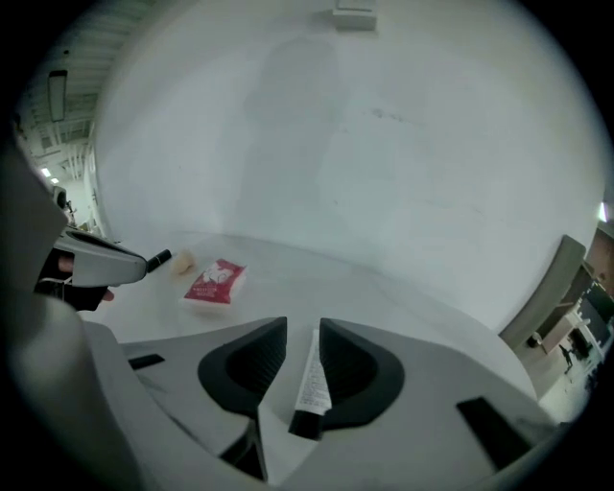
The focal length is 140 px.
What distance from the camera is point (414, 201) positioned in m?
0.235

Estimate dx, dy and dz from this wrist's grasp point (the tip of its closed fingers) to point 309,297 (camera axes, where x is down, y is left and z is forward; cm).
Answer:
(3.2, -1.2, 11.5)

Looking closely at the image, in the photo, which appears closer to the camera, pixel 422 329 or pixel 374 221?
pixel 422 329

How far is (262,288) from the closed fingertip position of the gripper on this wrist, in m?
0.145

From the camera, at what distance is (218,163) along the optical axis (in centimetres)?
31.3

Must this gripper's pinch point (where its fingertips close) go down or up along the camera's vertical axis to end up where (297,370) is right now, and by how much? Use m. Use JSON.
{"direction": "down", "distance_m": 0.084}

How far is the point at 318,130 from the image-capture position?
0.232m

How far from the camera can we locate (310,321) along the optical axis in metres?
0.185

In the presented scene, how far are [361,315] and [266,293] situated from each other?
6.00 inches

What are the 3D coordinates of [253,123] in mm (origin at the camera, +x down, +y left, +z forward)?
(-267, 115, 250)

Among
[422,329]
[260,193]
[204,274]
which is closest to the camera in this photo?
[422,329]

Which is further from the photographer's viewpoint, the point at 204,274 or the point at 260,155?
the point at 260,155

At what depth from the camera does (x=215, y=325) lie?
0.163 meters

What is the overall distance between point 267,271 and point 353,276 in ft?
0.555

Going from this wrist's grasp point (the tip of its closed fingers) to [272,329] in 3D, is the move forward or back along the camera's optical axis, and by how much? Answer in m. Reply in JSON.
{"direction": "back", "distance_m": 0.018}

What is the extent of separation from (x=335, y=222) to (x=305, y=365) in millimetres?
257

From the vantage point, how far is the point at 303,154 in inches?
10.23

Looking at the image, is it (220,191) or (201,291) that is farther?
(220,191)

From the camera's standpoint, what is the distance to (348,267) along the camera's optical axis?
301mm

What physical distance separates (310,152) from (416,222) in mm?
254

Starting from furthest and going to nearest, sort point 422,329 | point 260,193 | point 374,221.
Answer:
point 260,193
point 374,221
point 422,329

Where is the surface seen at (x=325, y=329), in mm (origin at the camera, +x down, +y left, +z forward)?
(60, -14, 93)

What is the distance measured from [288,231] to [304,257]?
7.5 cm

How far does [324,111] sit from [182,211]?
52.7 cm

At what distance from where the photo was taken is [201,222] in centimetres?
40.7

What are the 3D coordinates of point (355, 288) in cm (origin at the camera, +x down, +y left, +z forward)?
(7.8, -8.8, 24.5)

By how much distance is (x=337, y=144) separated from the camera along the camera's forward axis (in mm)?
235
